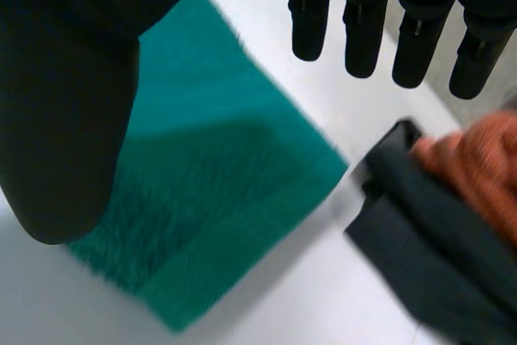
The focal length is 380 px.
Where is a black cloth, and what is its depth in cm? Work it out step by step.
Position in the image: (455, 277)
Edges: (431, 326), (512, 250)
Apparent span = sqrt((512 - 431)**2 + (326 - 250)**2) = 111 px
True span ~ 7.1 cm
Depth = focal length * true span / apparent span = 380 * 7.1 / 111 = 24.3 cm
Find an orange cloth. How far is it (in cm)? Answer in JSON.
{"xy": [499, 164], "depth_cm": 23.1}
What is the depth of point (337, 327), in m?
0.201
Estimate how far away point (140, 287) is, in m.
0.141
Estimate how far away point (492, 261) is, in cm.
24.2
